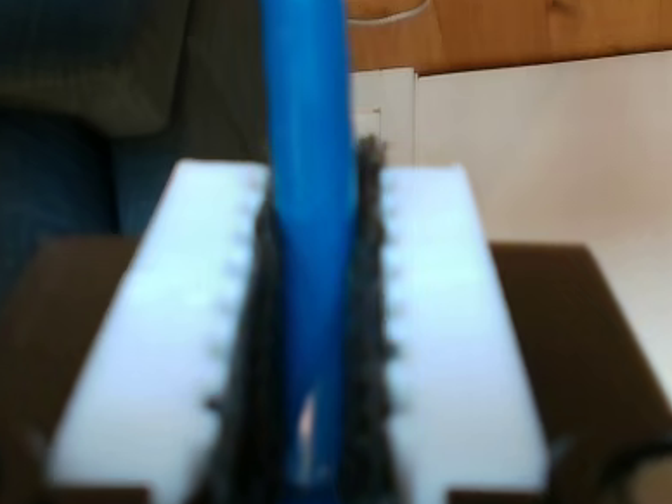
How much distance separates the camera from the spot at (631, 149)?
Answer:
Roughly 2.14 m from the viewpoint.
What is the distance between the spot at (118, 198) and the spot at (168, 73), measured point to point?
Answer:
roughly 0.16 m
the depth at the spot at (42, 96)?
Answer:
Roughly 1.16 m from the viewpoint.
